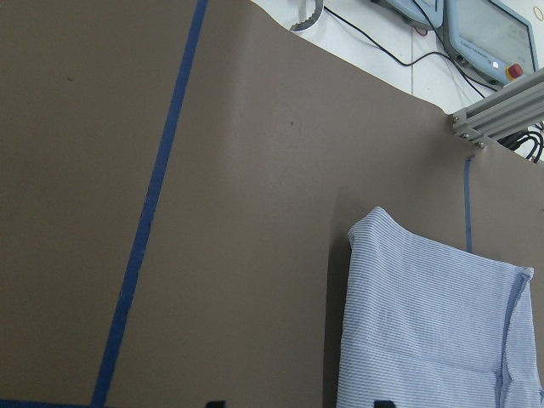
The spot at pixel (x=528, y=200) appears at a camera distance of 61 cm.
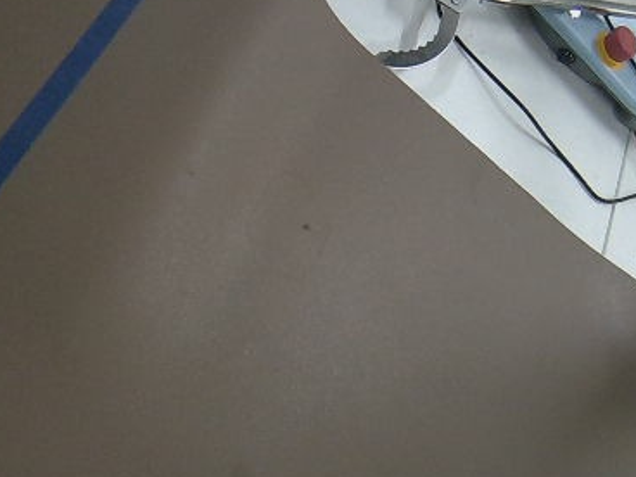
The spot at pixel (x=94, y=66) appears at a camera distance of 34 cm.
